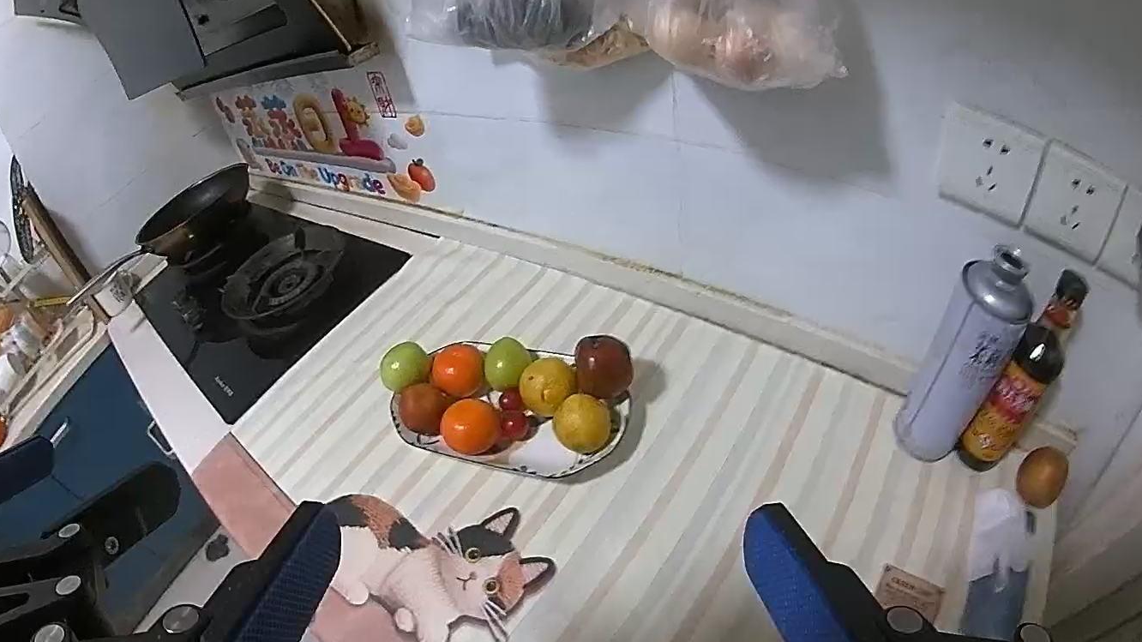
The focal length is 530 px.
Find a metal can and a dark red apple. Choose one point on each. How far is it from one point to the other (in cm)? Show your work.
Metal can: at (988, 309), depth ≈ 31.7 cm
Dark red apple: at (603, 360), depth ≈ 52.5 cm
Offset across the image ≈ 30.7 cm
Depth offset = 52.5 - 31.7 = 20.8 cm
Straight-line distance = sqrt(offset across the image^2 + depth offset^2) = sqrt(30.7^2 + 20.8^2) = 37.1 cm
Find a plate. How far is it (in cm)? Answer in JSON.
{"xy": [541, 457], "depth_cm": 55.4}
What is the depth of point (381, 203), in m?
0.941
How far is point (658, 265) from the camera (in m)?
0.656
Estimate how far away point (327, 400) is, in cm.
67.7
